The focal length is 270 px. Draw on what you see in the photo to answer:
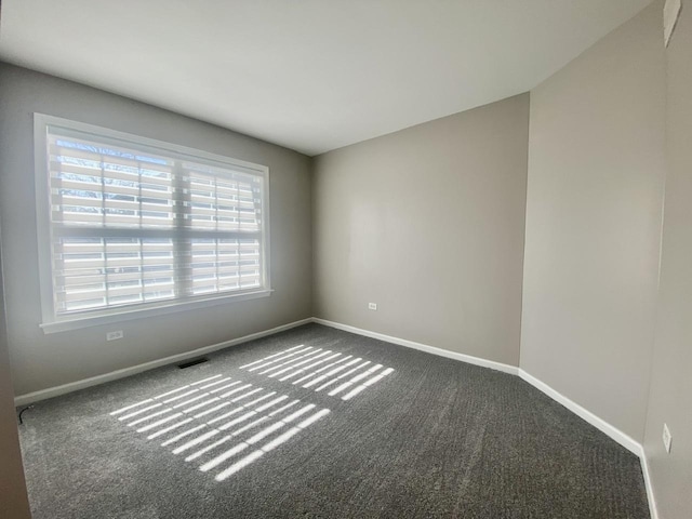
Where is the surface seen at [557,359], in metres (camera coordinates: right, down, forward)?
(1.80, 0.85, 2.31)

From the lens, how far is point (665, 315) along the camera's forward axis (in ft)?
4.58

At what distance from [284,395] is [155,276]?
1896 mm

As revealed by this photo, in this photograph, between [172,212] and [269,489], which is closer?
[269,489]

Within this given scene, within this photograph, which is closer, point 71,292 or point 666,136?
point 666,136

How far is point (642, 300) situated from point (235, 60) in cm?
333

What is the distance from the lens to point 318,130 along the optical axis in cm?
347

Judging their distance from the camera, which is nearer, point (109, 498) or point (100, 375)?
point (109, 498)

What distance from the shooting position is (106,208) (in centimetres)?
257

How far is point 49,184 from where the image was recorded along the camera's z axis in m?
2.30

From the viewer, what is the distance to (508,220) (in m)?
2.73

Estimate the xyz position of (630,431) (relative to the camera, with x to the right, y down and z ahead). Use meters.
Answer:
(1.87, 1.13, 1.78)

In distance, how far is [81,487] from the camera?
4.86 ft

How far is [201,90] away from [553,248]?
3.49 m

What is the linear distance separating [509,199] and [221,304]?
3534 millimetres

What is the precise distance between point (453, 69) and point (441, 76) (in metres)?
0.11

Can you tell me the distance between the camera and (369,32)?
1863 millimetres

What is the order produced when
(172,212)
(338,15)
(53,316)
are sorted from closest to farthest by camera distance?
(338,15), (53,316), (172,212)

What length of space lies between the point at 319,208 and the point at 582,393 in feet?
12.4

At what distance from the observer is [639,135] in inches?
67.9

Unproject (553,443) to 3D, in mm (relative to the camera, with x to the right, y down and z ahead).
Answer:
(1381, 1230, 1805)

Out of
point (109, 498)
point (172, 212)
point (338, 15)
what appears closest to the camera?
point (109, 498)

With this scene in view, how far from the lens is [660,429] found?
4.58ft
